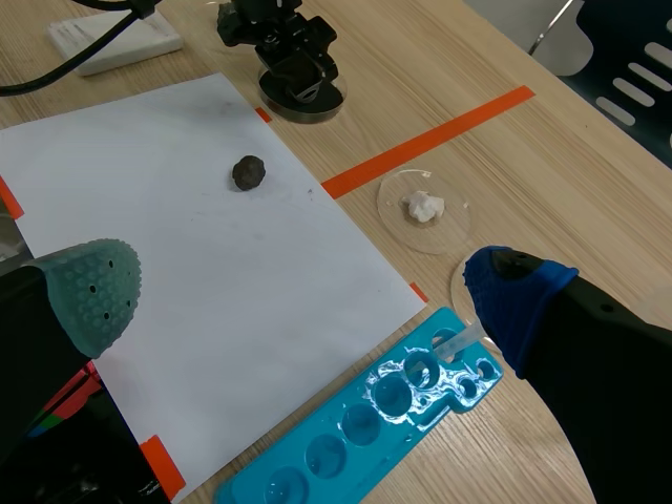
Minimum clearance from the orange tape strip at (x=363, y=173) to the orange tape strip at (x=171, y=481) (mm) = 221 millimeters
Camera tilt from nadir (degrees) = 32 degrees
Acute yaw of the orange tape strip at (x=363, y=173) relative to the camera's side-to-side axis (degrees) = 38 degrees
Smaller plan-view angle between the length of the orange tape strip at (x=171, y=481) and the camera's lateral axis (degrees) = 52 degrees
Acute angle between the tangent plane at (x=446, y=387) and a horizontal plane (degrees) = 4 degrees
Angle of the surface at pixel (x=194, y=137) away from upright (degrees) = 90 degrees
